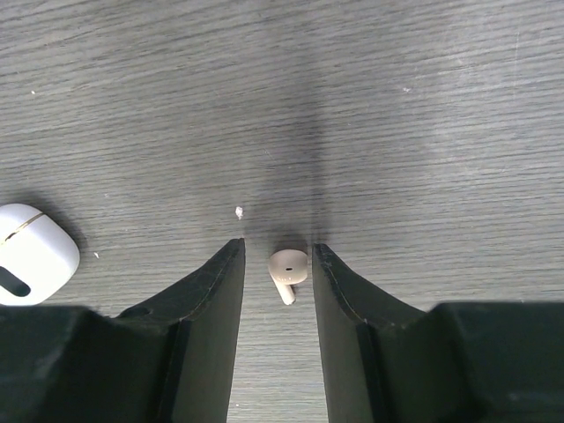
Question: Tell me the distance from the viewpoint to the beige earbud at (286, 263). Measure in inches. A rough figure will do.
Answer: 6 inches.

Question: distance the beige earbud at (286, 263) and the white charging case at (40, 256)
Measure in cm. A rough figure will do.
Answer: 11 centimetres.

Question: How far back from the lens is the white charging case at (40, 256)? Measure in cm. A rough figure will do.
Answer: 15 centimetres.

